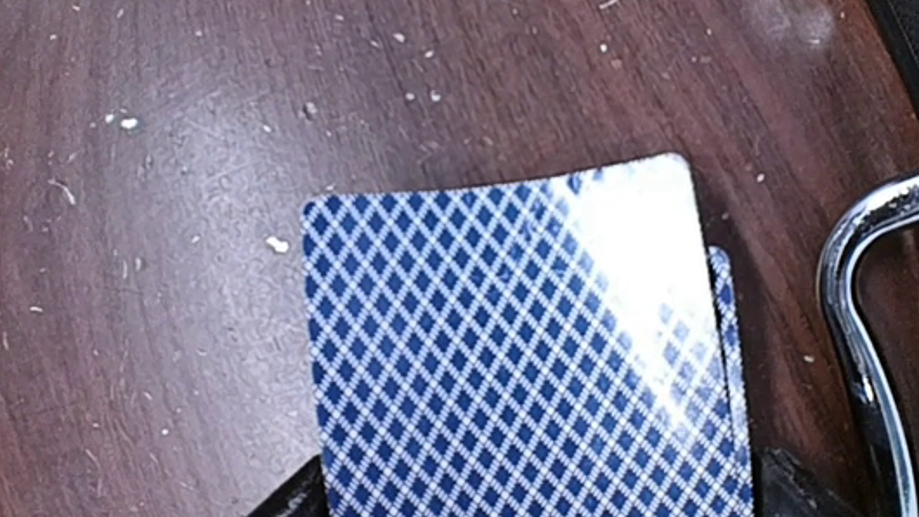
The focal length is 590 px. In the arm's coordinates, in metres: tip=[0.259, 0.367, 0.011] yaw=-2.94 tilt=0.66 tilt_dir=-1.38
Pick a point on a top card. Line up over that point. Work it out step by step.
Top card: pixel (515, 351)
Where the gripper would land: (550, 491)
Offset right in the picture ≈ -0.005 m
Offset up in the picture ≈ 0.026 m
Picture right, in the arm's axes = (cos(yaw), sin(yaw)) = (cos(-2.94), sin(-2.94)) = (-0.980, -0.200)
Picture up, in the arm's axes = (-sin(yaw), cos(yaw)) = (0.200, -0.980)
Move = offset right * picture right + offset up * picture up = -0.005 * (-0.980, -0.200) + 0.026 * (0.200, -0.980) = (0.010, -0.024) m
New position = tip + move = (0.259, 0.367) + (0.010, -0.024) = (0.269, 0.343) m
Length of the move = sqrt(0.010^2 + (-0.024)^2) = 0.026 m
Already lined up (within 0.02 m)? 0.026 >= 0.02, so no
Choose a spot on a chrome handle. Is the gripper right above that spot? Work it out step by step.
Chrome handle: pixel (840, 274)
Where the gripper would land: (550, 491)
Offset right in the picture ≈ 0.051 m
Offset up in the picture ≈ 0.034 m
Picture right, in the arm's axes = (cos(yaw), sin(yaw)) = (cos(-2.94), sin(-2.94)) = (-0.980, -0.200)
Picture up, in the arm's axes = (-sin(yaw), cos(yaw)) = (0.200, -0.980)
Move = offset right * picture right + offset up * picture up = 0.051 * (-0.980, -0.200) + 0.034 * (0.200, -0.980) = (-0.043, -0.044) m
New position = tip + move = (0.259, 0.367) + (-0.043, -0.044) = (0.216, 0.323) m
Length of the move = sqrt((-0.043)^2 + (-0.044)^2) = 0.062 m
Lined up (within 0.02 m)? 0.062 >= 0.02, so no
